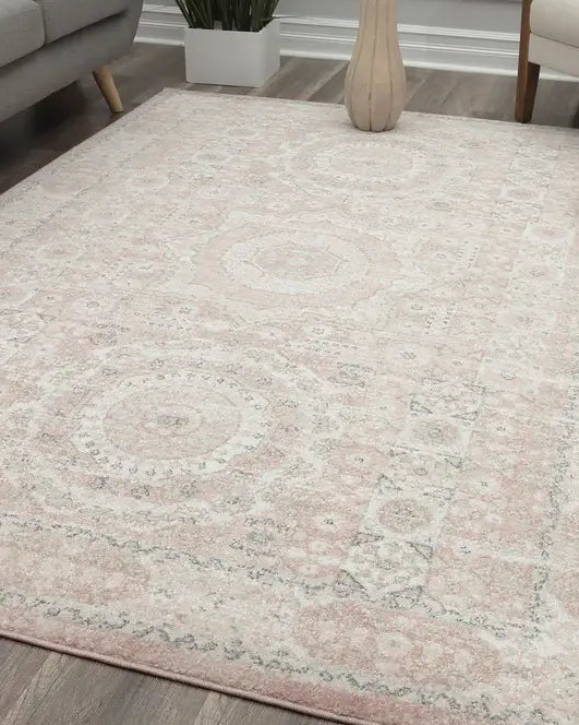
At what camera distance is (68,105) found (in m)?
3.57

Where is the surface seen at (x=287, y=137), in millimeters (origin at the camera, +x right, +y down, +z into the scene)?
(-6, -675, 3220)

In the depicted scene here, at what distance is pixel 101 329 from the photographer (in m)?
2.11

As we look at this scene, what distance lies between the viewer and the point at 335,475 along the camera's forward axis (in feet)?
5.47

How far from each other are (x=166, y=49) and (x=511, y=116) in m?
1.52

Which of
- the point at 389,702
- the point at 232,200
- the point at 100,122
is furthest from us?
the point at 100,122

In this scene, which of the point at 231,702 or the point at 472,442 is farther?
the point at 472,442

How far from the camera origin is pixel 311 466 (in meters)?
1.69

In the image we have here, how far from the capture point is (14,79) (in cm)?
288

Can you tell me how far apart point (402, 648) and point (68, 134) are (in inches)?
92.4

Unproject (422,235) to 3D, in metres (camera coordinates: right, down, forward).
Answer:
(0.32, -0.30, 2.53)

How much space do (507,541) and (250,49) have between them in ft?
8.55

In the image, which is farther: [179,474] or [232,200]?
[232,200]

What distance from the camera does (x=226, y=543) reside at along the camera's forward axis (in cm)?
152

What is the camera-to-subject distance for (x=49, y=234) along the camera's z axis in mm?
2549

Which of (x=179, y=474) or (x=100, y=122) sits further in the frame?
(x=100, y=122)

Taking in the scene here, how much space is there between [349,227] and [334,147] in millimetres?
631

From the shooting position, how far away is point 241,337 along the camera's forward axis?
2.07 metres

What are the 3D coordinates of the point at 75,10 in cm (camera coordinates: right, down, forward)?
(-61, -100, 308)

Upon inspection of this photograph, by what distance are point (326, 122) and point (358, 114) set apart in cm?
15

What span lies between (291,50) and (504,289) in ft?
7.57

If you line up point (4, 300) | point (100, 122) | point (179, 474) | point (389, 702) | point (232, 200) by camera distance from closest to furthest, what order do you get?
1. point (389, 702)
2. point (179, 474)
3. point (4, 300)
4. point (232, 200)
5. point (100, 122)

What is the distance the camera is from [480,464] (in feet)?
5.56
